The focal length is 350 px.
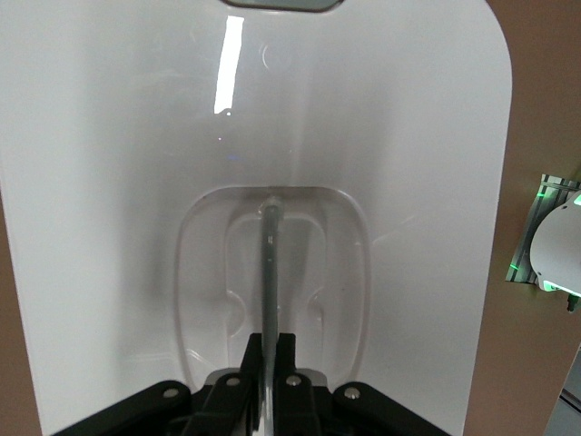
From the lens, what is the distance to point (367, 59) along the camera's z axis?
16.3 centimetres

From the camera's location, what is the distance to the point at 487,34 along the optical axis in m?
0.160

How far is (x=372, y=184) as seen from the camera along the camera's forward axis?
182 millimetres

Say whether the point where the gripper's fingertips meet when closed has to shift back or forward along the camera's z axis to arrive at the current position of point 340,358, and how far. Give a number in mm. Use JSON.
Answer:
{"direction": "forward", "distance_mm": 32}

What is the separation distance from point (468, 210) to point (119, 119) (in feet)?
0.587

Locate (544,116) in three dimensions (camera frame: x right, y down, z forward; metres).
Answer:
(0.385, -0.161, 0.534)

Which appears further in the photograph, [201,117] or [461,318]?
[461,318]

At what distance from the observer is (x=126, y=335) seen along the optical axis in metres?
0.175

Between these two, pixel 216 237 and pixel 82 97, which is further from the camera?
pixel 216 237

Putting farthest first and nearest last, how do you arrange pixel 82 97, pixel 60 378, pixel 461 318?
pixel 461 318, pixel 60 378, pixel 82 97

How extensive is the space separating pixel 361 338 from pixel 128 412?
0.427 ft

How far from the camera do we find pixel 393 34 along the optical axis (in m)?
0.159

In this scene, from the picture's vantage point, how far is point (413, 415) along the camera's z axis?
0.330 feet

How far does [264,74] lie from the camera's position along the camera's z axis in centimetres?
15.9

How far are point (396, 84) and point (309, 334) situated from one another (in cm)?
13.4

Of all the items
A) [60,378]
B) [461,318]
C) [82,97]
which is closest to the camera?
[82,97]

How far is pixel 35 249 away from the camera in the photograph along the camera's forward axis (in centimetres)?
15.2

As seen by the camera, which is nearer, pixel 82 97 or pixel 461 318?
pixel 82 97

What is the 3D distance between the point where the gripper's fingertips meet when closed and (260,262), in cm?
4.4

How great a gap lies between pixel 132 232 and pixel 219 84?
0.080 m

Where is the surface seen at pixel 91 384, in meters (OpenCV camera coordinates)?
(-0.100, 0.080, 0.172)

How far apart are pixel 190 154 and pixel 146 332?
9.3cm

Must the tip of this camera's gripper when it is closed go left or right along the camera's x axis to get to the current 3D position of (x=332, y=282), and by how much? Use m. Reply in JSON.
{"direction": "right", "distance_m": 0.031}

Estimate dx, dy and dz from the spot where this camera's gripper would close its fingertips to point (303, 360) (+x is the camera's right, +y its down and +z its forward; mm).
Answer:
(16, 12, 24)

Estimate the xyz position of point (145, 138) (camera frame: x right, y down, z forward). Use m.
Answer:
(-0.067, -0.038, 0.160)

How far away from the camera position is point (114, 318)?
0.566 feet

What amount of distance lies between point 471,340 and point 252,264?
5.40 inches
